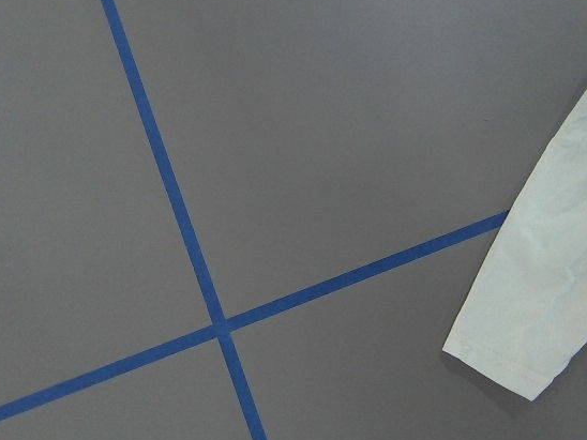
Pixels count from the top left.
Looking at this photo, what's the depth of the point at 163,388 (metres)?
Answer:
0.366 m
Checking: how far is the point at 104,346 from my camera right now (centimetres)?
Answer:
36.9 cm
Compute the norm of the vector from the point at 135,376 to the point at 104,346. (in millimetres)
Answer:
32 mm
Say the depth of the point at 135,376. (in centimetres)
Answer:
36.6 cm
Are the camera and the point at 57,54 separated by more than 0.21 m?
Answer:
yes
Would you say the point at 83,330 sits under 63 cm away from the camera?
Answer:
yes
